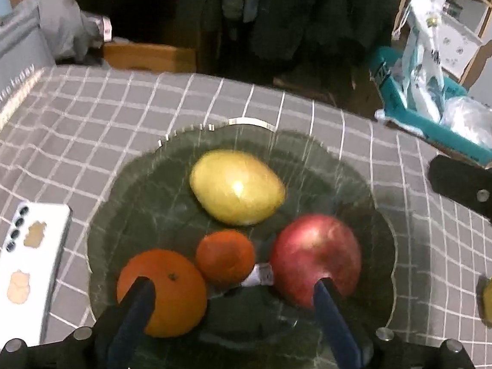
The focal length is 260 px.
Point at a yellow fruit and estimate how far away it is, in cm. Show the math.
Location: (235, 187)
Opposite edges: (203, 155), (266, 217)
Size in pixels = sqrt((266 - 203)^2 + (217 - 155)^2) = 88 px
True size ≈ 7.6 cm
Distance = focal length * true size / size in pixels = 260 * 7.6 / 88 = 22.5 cm
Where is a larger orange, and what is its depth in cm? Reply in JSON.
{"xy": [178, 282], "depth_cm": 16.9}
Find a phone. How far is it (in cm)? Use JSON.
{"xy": [19, 301], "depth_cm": 17.2}
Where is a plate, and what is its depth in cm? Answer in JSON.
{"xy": [256, 355], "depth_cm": 19.1}
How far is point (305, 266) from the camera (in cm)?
16.9
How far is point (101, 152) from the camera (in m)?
0.28
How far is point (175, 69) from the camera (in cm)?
68.6
